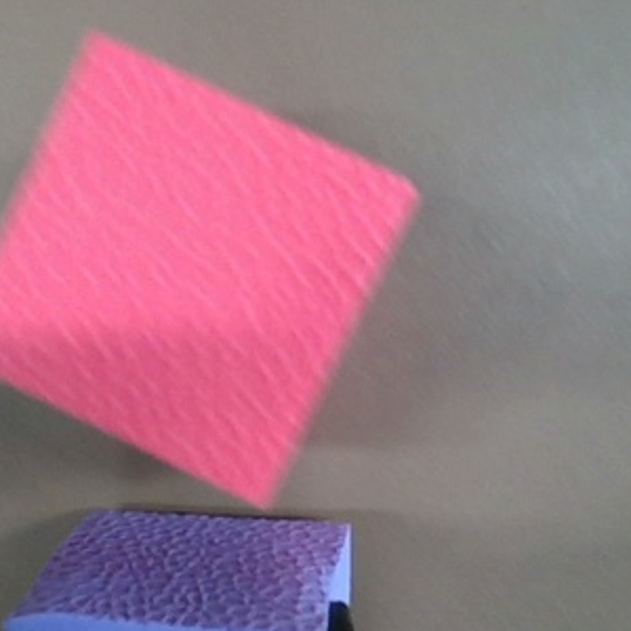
> Confirm or deny: the pink block is wider than 4 inches.
no
> At what distance from the camera does the pink block appear?
5.3 inches
